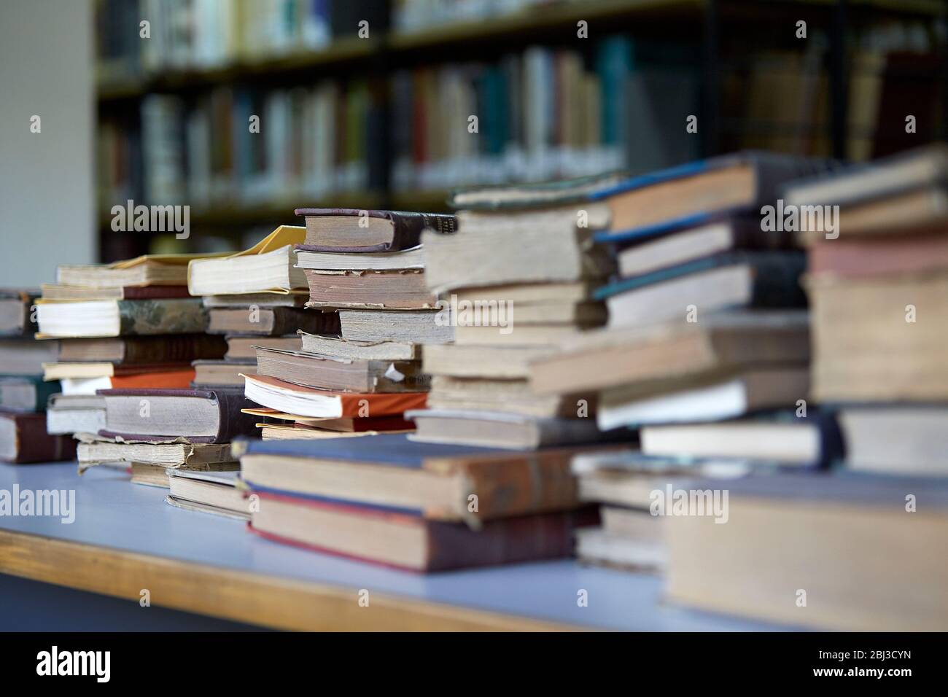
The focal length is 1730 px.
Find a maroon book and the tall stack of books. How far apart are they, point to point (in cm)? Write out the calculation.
Maroon book: at (413, 535), depth: about 136.8 cm
Tall stack of books: at (689, 343), depth: about 127.7 cm
Difference across the image: about 25.6 cm
Depth difference = 136.8 - 127.7 = 9.1 cm
Total distance = sqrt(difference across the image^2 + depth difference^2) = sqrt(25.6^2 + 9.1^2) = 27.2 cm
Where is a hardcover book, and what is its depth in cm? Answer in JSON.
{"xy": [369, 229], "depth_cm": 168.5}
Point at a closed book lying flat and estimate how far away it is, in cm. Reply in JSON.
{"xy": [414, 477], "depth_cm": 137.0}
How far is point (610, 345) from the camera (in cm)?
132.6
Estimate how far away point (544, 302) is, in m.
1.449
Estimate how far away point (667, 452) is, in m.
1.343
